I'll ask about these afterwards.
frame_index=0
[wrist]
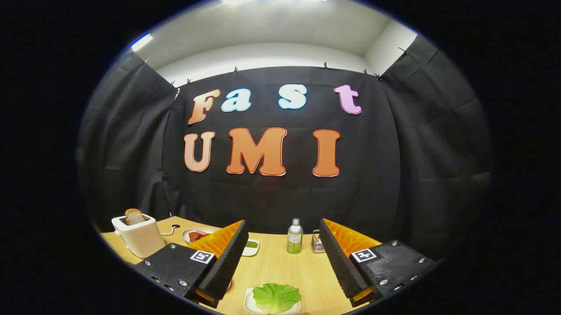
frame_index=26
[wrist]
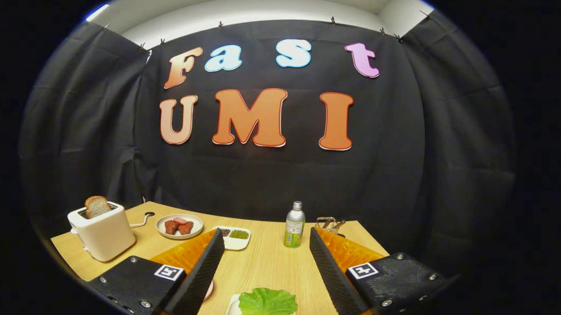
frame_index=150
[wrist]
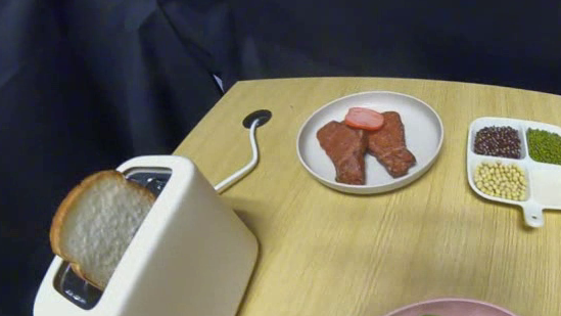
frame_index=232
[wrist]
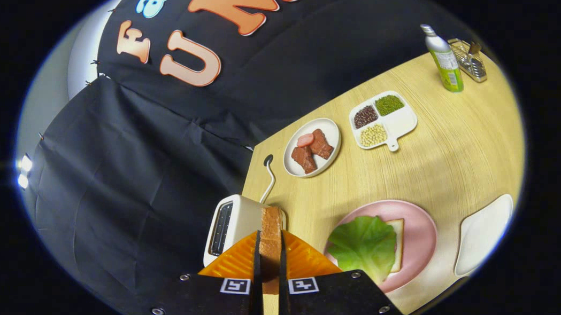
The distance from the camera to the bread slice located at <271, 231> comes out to 0.121m.
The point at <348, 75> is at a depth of 0.544m.
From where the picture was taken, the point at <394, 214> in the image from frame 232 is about 0.233m away.
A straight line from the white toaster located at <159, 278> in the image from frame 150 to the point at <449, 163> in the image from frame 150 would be 0.369m long.
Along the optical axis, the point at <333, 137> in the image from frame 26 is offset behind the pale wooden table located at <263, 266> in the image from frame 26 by 0.349m.
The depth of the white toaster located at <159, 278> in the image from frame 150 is 0.224m.
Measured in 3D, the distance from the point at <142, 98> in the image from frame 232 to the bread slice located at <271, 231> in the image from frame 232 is 1.209m.
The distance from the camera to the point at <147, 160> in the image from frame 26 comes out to 0.917m.
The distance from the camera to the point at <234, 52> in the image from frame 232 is 0.538m.
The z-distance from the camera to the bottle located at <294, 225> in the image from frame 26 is 0.496m.
